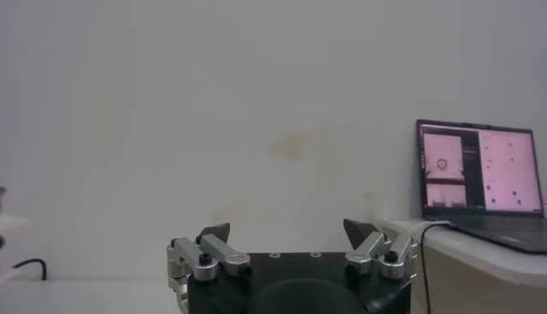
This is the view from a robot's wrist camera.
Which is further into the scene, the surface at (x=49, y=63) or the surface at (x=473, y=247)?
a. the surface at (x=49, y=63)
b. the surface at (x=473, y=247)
a.
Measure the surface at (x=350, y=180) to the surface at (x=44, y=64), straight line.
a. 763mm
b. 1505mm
a.
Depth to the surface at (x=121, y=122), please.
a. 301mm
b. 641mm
b.
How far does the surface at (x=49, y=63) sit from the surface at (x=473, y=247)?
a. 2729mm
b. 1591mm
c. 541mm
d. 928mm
d.
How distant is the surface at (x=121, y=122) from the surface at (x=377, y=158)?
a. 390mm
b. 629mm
b.
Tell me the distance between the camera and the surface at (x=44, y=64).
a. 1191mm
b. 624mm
b.
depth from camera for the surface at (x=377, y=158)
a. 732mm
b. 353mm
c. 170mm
a.
